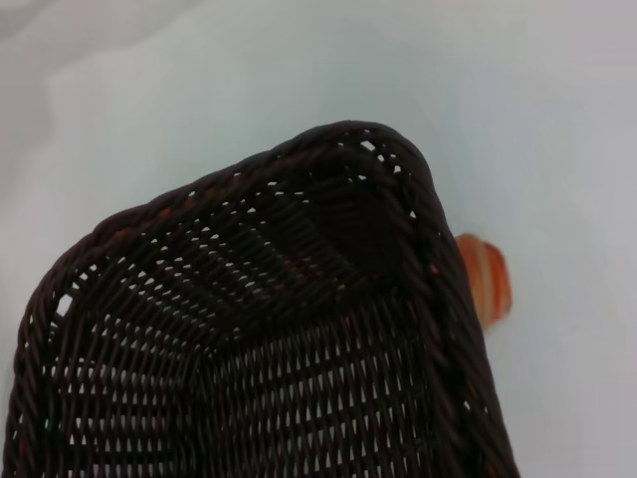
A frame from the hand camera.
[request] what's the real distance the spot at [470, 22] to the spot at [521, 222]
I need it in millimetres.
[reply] 136 millimetres.
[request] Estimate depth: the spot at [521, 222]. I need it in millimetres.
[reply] 365 millimetres.
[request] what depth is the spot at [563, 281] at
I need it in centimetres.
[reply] 35.3 centimetres.
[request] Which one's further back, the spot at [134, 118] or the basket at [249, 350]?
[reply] The spot at [134, 118].
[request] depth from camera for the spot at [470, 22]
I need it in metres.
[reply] 0.395 metres.
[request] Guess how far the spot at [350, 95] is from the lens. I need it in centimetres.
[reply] 41.4 centimetres.
